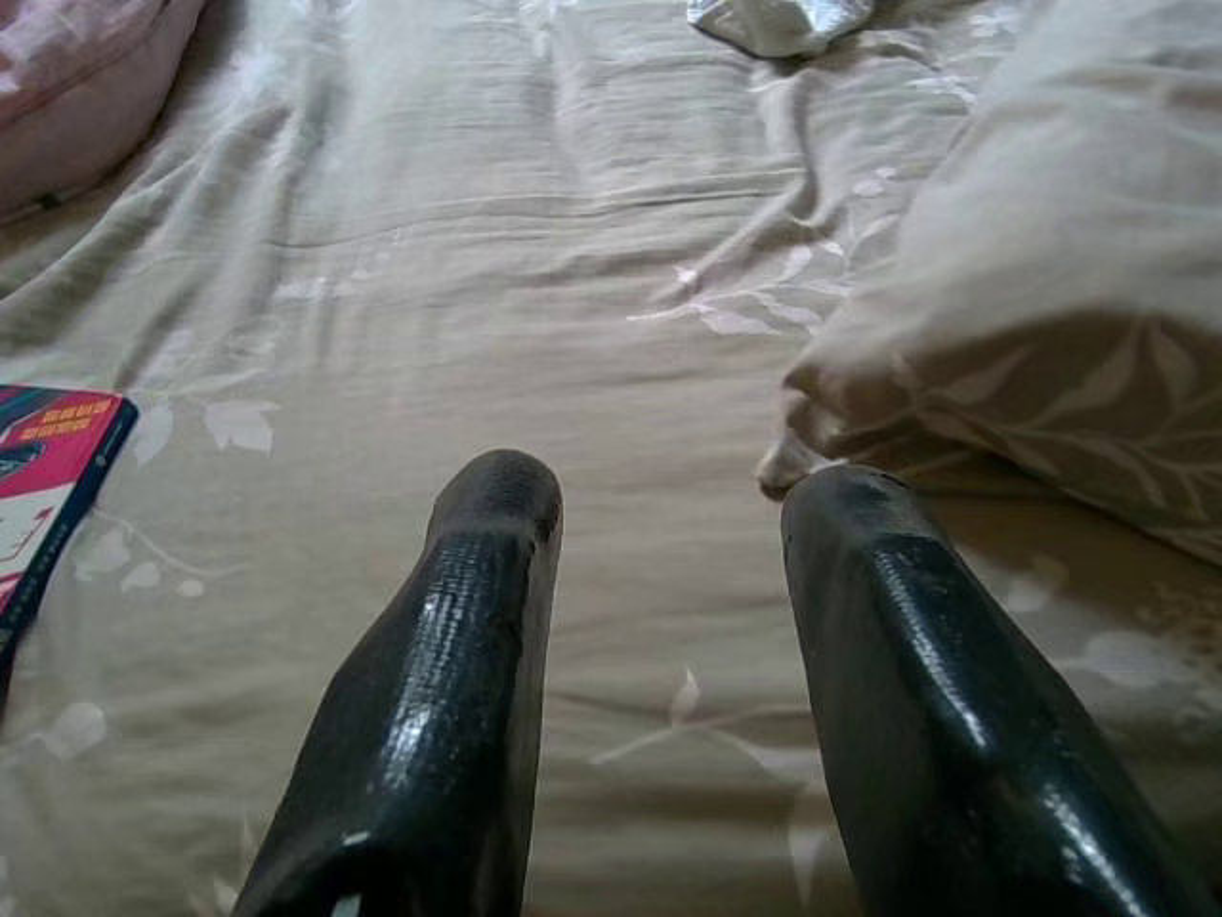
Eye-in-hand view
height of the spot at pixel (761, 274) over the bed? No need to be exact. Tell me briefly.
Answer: It's 0 inches up.
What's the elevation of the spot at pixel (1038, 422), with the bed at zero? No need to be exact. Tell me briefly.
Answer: Its height is 2 inches.
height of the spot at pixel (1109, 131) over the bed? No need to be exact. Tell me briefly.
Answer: It's 5 inches up.
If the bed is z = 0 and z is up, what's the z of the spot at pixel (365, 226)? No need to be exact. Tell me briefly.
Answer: It's 0 inches up.
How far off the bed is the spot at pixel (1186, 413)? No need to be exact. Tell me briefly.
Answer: It's 3 inches up.
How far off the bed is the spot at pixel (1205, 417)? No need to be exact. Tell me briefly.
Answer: Its height is 3 inches.
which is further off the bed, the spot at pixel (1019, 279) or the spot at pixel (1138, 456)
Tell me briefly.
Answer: It's the spot at pixel (1019, 279).
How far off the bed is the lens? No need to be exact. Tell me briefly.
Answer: It's 12 inches up.
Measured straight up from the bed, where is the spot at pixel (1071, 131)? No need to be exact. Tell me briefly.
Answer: It's 4 inches up.
